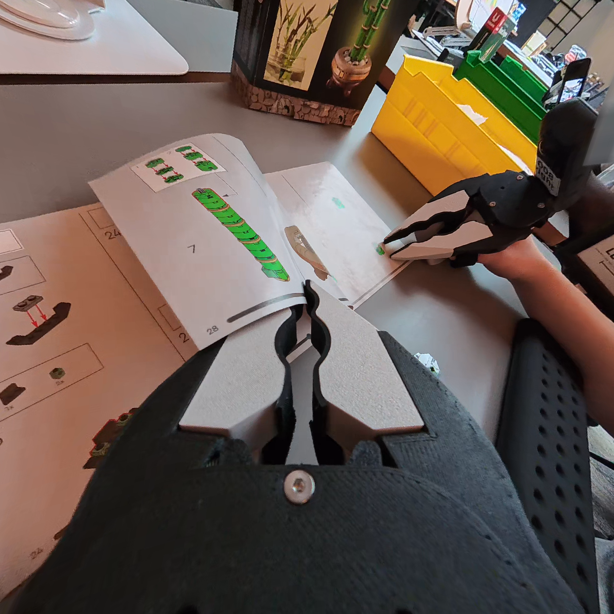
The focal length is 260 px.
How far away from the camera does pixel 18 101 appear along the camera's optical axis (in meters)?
0.20

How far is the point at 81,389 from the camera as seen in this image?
0.14 m

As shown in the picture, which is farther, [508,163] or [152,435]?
[508,163]

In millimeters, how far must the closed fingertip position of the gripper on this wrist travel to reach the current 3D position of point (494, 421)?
249

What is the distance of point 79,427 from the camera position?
131 mm

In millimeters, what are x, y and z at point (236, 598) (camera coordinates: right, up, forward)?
(-10, -43, 38)

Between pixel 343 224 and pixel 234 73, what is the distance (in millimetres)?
244

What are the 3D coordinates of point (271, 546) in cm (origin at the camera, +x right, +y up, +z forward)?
(-0.6, -4.0, 4.3)

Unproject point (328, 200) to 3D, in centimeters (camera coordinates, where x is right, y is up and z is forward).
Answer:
(2.6, 12.6, 30.7)

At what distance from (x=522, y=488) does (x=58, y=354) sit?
1.097 feet

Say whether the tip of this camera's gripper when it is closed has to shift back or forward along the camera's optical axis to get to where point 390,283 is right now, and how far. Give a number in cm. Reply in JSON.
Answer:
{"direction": "forward", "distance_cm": 13.3}

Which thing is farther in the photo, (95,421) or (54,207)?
(54,207)

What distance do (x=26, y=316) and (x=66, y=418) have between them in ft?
0.20

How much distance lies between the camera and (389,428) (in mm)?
64

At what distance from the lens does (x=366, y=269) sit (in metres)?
0.28

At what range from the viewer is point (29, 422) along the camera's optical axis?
0.12 meters

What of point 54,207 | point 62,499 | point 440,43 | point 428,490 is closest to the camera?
point 428,490

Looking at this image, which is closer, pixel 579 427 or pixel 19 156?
pixel 19 156

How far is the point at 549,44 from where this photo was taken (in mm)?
4558

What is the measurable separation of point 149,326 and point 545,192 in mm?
385

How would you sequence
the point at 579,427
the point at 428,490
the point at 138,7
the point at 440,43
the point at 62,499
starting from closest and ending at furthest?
the point at 428,490 < the point at 62,499 < the point at 579,427 < the point at 138,7 < the point at 440,43

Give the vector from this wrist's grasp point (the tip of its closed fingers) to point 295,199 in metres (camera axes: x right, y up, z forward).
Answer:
(-0.012, 0.104, 0.131)

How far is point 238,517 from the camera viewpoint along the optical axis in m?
0.05

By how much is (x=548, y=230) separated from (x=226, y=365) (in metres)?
0.79

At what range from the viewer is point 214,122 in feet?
0.94

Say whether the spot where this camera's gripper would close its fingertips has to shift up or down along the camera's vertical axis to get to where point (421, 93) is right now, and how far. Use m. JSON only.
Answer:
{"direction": "up", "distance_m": 0.295}

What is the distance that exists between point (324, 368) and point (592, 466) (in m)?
2.13
